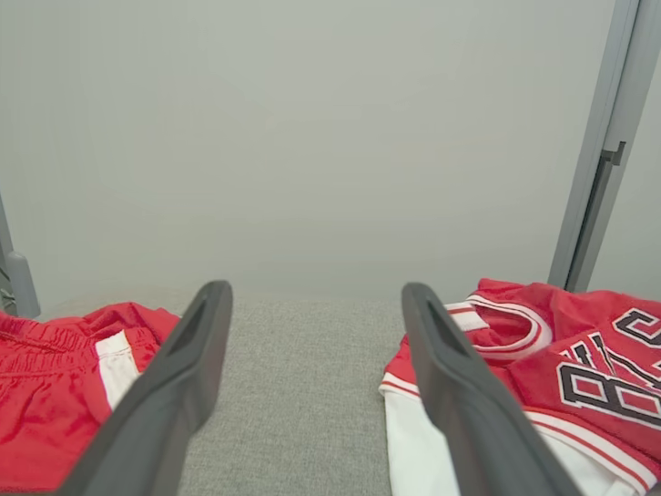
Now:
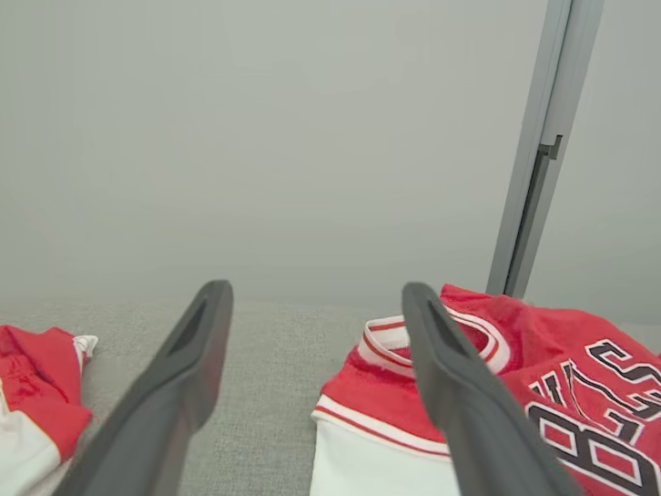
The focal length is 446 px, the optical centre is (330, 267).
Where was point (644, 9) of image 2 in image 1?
out of view
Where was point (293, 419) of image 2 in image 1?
[374, 393]
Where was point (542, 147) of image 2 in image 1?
[604, 153]
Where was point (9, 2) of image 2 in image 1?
[106, 20]
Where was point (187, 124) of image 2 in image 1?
[260, 130]
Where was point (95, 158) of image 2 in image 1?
[175, 161]
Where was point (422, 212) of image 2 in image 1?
[481, 215]
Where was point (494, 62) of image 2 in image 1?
[556, 70]
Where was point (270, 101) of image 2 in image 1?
[338, 109]
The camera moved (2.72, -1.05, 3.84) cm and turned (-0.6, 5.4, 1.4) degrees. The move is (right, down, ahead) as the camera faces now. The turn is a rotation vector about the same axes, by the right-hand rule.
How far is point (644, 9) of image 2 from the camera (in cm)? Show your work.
Match in image 1: out of view, so can't triangulate
Depth ≈ 55.0 cm
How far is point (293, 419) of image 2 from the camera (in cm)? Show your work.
Match in image 1: (374, 393)
Lens distortion: small
Corrected for the turn = (374, 393) rotated by (0.6, -5.4, -1.4) degrees = (335, 387)
Parallax in x = 335 - 293 = 42 px
Pixels from centre = 335 - 330 = 5 px
Depth = (focal length · move right - pixels from centre · move ahead) / parallax = (446 · 2.72 - 5 · 3.84) / 42 = (1213.12 - 19.2) / 42 = 1193.92 / 42 = 28.4 cm
